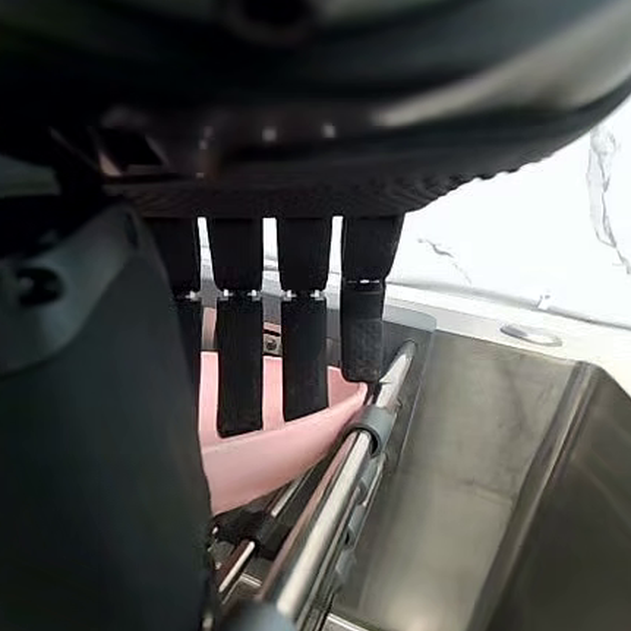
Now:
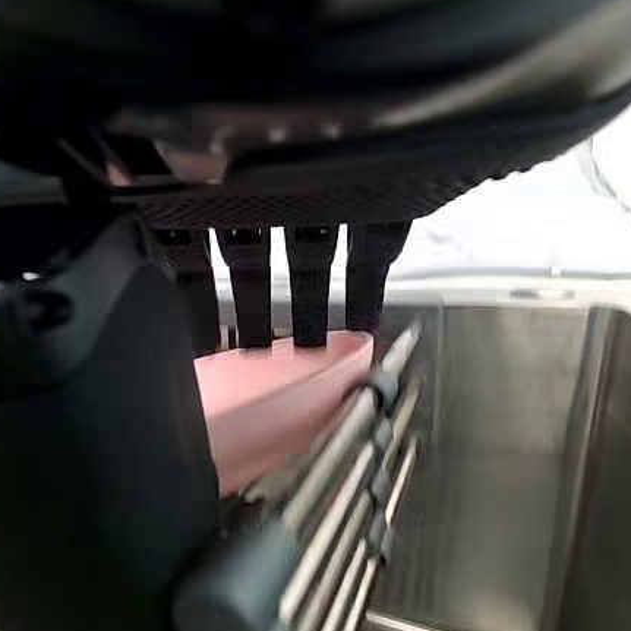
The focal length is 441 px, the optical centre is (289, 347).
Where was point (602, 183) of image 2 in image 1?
[606, 230]
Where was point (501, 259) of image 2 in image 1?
[492, 283]
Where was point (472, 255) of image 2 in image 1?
[465, 273]
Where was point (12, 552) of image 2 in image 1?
on the gripper
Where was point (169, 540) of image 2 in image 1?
on the gripper
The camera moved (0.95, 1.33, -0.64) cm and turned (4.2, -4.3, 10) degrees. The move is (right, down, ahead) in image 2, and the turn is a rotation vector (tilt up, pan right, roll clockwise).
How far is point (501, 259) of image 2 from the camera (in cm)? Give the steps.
Match in image 1: (492, 283)
Lens distortion: small
Corrected for the turn = (492, 283) rotated by (-4.2, 4.3, -10) degrees = (519, 276)
Shift in x = 519 - 501 = 18 px
Pixels from centre = 519 - 289 = 230 px
Depth = (focal length × move right - pixels from centre × move ahead) / shift = (441 × 0.95 - 230 × (-0.64)) / 18 = (418.95 - (-147.2)) / 18 = 566.15 / 18 = 31.5 cm
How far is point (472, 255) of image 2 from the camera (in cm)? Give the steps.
Match in image 1: (465, 273)
Lens distortion: small
Corrected for the turn = (465, 273) rotated by (-4.2, 4.3, -10) degrees = (489, 271)
Shift in x = 489 - 472 = 17 px
Pixels from centre = 489 - 289 = 200 px
Depth = (focal length × move right - pixels from centre × move ahead) / shift = (441 × 0.95 - 200 × (-0.64)) / 17 = (418.95 - (-128)) / 17 = 546.95 / 17 = 32.2 cm
